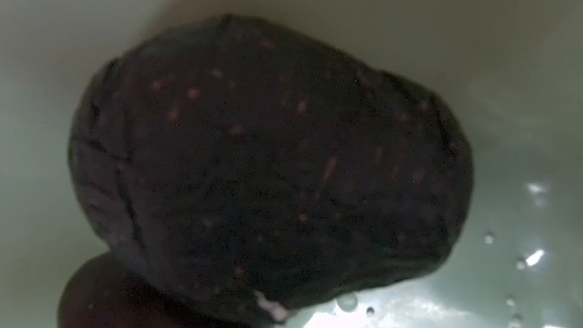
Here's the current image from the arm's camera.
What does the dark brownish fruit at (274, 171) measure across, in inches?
about 2.8 in

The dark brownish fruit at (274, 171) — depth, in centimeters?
about 7.5 cm

